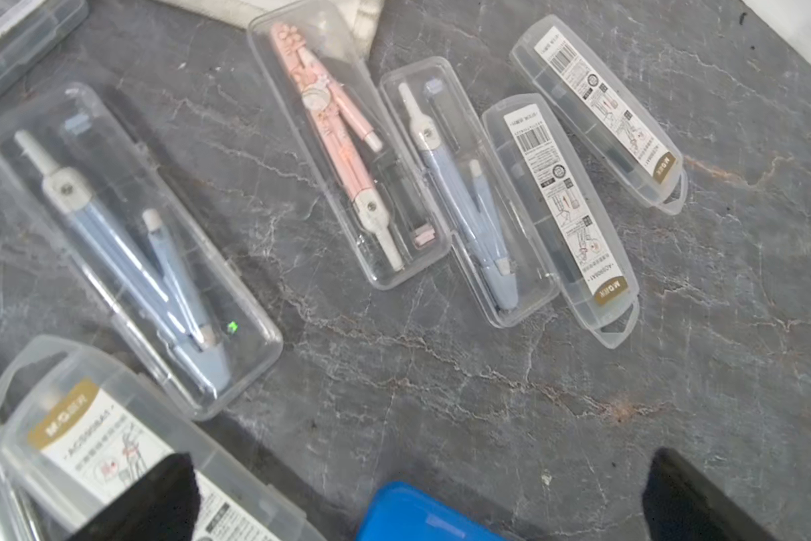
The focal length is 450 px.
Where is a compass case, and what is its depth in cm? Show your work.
Pixel: (129, 247)
Edges: (24, 102), (247, 387)
Apparent size = √((247 − 24)² + (387 − 102)²) = 362 px
Actual size ≈ 14.9 cm
Distance from the camera = focal length × actual size ÷ apparent size = 450 × 14.9 ÷ 362 = 18.5 cm
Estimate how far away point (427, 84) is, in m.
0.260
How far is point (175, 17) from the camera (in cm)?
23.0
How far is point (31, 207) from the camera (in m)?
0.192
